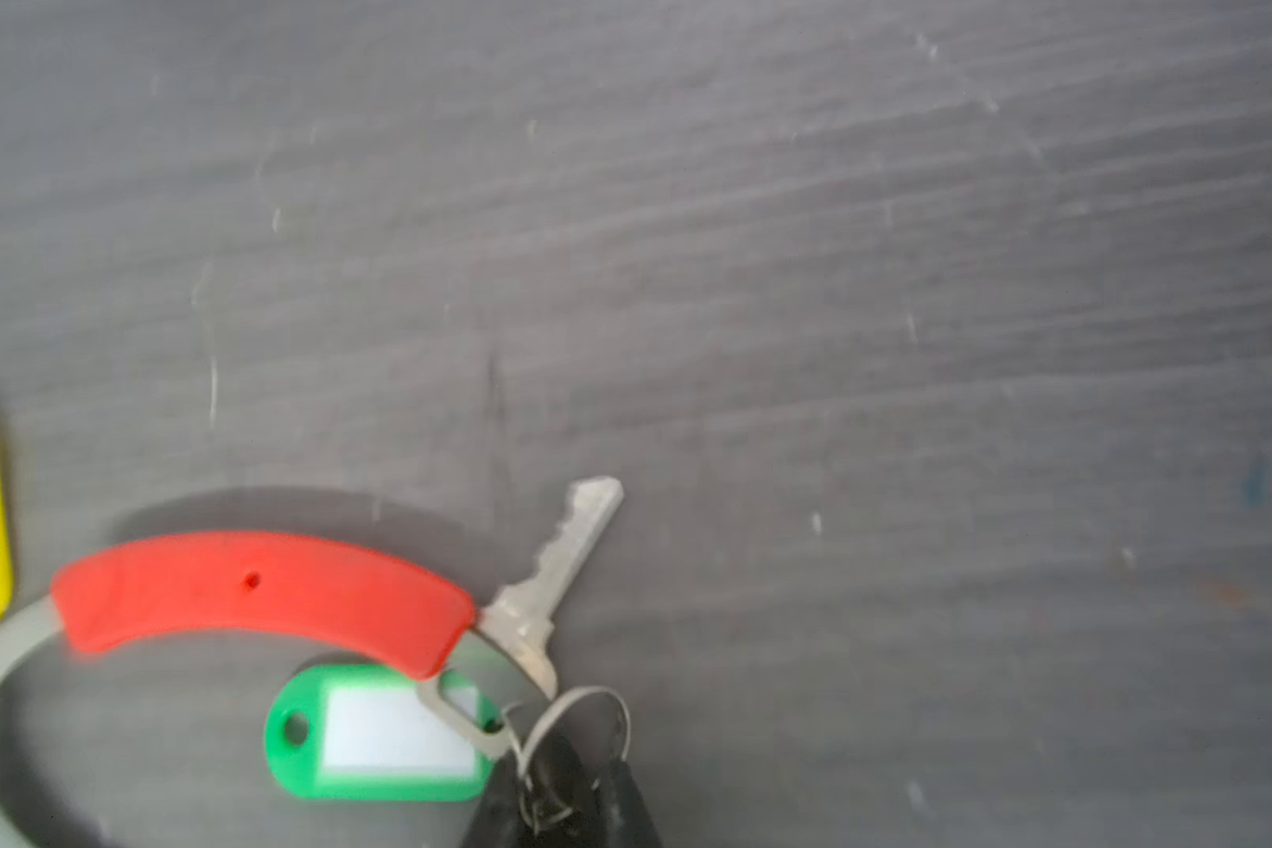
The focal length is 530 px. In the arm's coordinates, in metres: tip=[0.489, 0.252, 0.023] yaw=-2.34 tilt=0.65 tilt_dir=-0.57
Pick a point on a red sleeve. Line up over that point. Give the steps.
Red sleeve: pixel (261, 588)
Going straight down, the gripper lands at: (554, 786)
Error right in the picture ≈ -0.053 m
Error up in the picture ≈ 0.033 m
Picture right, in the arm's axes = (cos(yaw), sin(yaw)) = (cos(-2.34), sin(-2.34)) = (-0.696, -0.718)
Picture up, in the arm's axes = (-sin(yaw), cos(yaw)) = (0.718, -0.696)
Move = error right × picture right + error up × picture up = -0.053 × (-0.696, -0.718) + 0.033 × (0.718, -0.696) = (0.061, 0.015) m
Goal = tip + move = (0.489, 0.252) + (0.061, 0.015) = (0.550, 0.267) m
Length of the move = √(0.061² + 0.015²) = 0.063 m
Lined up to begin with (within 0.02 m)? 0.063 ≥ 0.02, so no
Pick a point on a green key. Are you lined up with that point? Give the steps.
Green key: pixel (377, 745)
Going straight down, the gripper lands at: (554, 786)
Error right in the picture ≈ -0.033 m
Error up in the picture ≈ 0.005 m
Picture right, in the arm's axes = (cos(yaw), sin(yaw)) = (cos(-2.34), sin(-2.34)) = (-0.696, -0.718)
Picture up, in the arm's axes = (-sin(yaw), cos(yaw)) = (0.718, -0.696)
Move = error right × picture right + error up × picture up = -0.033 × (-0.696, -0.718) + 0.005 × (0.718, -0.696) = (0.027, 0.020) m
Goal = tip + move = (0.489, 0.252) + (0.027, 0.020) = (0.516, 0.272) m
Length of the move = √(0.027² + 0.020²) = 0.034 m
Lined up (within 0.02 m)? 0.034 ≥ 0.02, so no
